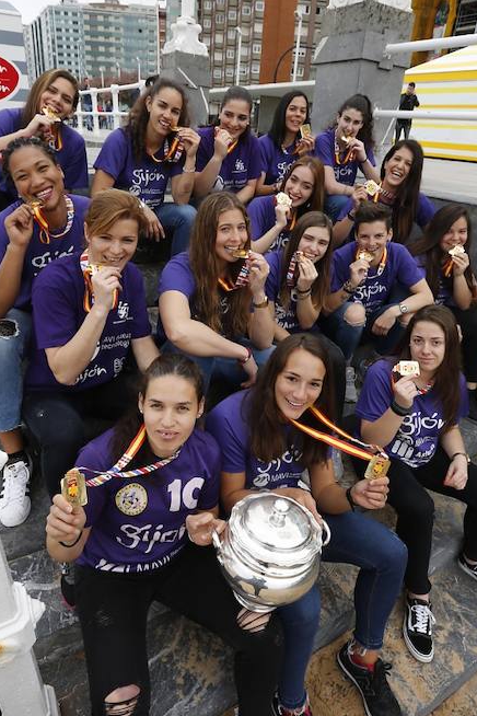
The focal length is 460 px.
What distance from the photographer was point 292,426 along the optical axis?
2.09 m

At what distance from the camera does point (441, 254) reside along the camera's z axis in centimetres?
331

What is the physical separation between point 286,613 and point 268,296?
172 centimetres

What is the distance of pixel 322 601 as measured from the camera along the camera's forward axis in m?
2.42

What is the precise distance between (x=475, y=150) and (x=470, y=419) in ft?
23.0

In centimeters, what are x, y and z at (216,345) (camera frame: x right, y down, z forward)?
(-11, -7, 234)

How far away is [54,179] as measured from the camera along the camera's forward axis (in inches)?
90.6

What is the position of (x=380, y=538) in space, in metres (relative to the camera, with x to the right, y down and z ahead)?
(0.64, 0.80, 2.14)

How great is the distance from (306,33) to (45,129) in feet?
164

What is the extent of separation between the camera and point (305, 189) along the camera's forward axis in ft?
10.2

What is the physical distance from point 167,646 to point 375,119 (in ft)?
15.4

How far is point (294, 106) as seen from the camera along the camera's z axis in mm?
3623

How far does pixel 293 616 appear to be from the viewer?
1897mm

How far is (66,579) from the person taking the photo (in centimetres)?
195

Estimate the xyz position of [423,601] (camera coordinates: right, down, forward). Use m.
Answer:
(0.97, 1.27, 2.51)

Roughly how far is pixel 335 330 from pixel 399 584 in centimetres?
158

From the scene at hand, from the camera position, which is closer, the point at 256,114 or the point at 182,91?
the point at 182,91

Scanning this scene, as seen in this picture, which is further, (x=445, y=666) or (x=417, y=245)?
(x=417, y=245)

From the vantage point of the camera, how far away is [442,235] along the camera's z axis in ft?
10.8

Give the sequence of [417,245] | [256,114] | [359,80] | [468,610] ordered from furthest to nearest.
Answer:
1. [256,114]
2. [359,80]
3. [417,245]
4. [468,610]

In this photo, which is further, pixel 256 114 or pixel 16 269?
pixel 256 114

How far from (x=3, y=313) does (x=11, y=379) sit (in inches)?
15.8

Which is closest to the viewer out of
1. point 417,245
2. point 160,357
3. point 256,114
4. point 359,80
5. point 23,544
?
point 160,357
